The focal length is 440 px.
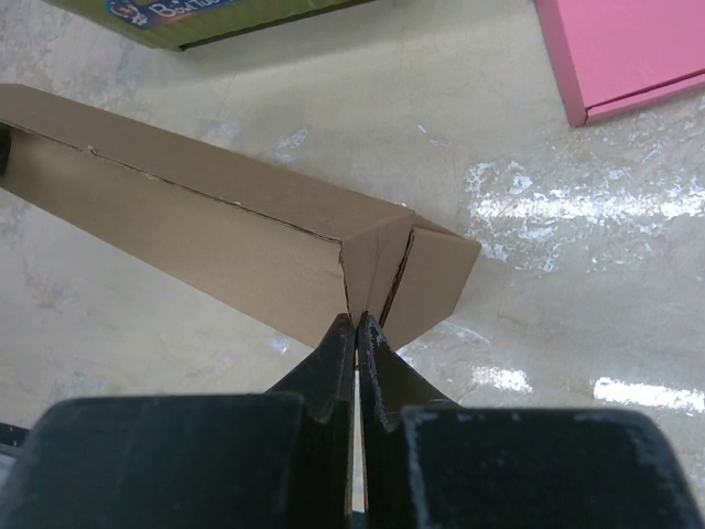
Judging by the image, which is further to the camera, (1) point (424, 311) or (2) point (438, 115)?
(2) point (438, 115)

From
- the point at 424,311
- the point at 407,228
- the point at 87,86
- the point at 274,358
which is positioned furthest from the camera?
the point at 87,86

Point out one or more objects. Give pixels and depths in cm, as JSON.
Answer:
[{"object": "block", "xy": [629, 50], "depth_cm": 26.4}]

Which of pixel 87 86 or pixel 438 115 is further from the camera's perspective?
pixel 87 86

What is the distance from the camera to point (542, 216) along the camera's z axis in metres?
0.31

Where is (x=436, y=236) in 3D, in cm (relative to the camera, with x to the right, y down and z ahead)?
(3.5, -1.6, 20.1)

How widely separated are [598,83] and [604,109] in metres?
0.02

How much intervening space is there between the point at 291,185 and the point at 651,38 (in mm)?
246

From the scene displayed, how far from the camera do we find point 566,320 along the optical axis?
305 mm

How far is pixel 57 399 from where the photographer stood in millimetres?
524

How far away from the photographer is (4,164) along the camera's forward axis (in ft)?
0.84

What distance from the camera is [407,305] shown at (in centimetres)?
19.5

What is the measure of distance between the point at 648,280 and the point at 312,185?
0.24 m

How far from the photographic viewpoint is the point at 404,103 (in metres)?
0.35

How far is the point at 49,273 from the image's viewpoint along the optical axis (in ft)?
1.72

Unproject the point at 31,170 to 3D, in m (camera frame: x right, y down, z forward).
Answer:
(-0.191, -0.058, 0.247)

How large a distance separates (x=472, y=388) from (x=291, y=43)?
0.33m

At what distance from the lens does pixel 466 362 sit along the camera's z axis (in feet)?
1.09
